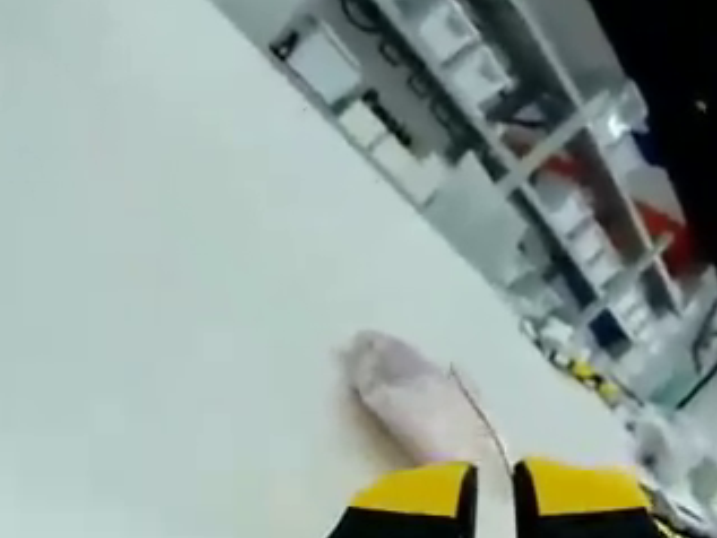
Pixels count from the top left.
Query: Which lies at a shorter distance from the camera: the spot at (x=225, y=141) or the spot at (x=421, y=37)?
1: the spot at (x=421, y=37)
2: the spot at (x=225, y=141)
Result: 2
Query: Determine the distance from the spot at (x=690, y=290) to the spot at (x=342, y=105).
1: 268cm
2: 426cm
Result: 2
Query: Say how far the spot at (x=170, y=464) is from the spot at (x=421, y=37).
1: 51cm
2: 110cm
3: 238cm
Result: 3
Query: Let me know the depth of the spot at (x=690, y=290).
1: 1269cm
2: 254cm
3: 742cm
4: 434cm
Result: 4
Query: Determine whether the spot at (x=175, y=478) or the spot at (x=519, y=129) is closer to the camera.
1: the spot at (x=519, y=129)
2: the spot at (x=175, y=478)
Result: 2
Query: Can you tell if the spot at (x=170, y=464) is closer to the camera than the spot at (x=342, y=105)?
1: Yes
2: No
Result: 1
